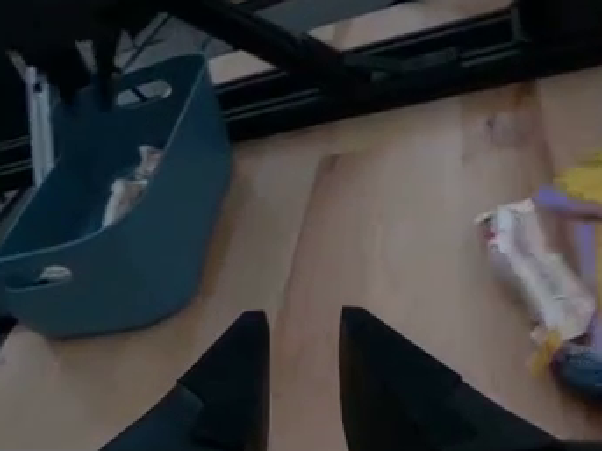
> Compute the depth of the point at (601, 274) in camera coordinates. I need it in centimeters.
About 25.0 cm.
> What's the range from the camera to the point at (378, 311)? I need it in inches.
Around 11.0 in.
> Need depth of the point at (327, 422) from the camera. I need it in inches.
I'd say 9.5 in.
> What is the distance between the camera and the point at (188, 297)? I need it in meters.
Roughly 0.323 m from the viewpoint.
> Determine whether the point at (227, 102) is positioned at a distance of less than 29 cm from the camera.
No
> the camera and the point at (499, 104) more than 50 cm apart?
No
